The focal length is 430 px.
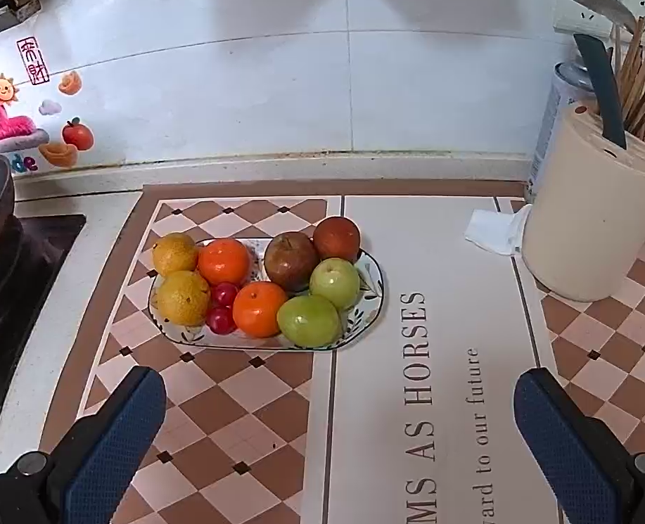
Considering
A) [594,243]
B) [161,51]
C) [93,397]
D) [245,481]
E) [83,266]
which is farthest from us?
[83,266]

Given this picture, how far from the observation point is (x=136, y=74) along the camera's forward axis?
53.6 cm

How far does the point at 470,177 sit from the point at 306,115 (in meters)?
0.27

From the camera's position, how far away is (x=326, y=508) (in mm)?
359

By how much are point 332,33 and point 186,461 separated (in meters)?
0.52

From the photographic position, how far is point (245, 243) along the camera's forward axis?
21.68 inches

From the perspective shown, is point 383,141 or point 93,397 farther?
point 383,141

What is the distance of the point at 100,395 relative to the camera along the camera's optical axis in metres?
0.45

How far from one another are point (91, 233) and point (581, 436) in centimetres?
69.9

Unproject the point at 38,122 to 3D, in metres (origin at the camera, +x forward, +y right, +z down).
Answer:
(0.593, -0.484, -0.230)

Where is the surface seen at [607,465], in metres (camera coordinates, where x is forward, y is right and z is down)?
(0.069, 0.059, 0.043)

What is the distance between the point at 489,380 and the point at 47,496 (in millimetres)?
439

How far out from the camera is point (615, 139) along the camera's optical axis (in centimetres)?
35.6

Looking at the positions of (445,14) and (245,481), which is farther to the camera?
(445,14)

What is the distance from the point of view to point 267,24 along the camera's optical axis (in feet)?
1.58

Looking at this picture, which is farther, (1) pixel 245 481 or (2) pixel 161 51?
(2) pixel 161 51

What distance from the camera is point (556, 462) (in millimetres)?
86

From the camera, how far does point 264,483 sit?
1.242ft

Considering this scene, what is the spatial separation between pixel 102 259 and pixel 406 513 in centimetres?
52.6

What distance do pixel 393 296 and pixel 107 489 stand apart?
450mm

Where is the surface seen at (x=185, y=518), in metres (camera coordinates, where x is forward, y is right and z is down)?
(0.355, -0.135, 0.249)

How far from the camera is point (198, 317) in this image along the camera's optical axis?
0.47 m

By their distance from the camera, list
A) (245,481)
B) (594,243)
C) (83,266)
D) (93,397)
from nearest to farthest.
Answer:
(245,481), (594,243), (93,397), (83,266)
